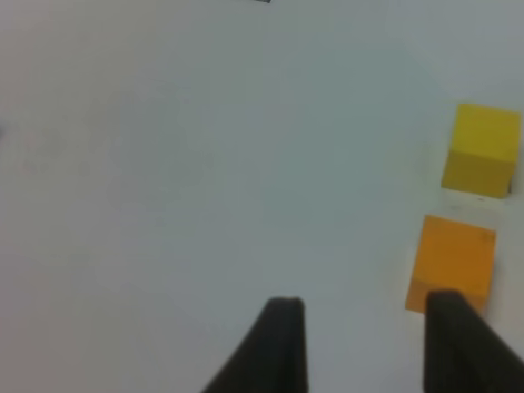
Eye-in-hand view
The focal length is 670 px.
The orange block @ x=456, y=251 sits 0.25m from the gripper's fingertips.
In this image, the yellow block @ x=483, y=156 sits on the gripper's right.
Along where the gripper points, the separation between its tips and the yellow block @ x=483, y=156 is 0.27m.
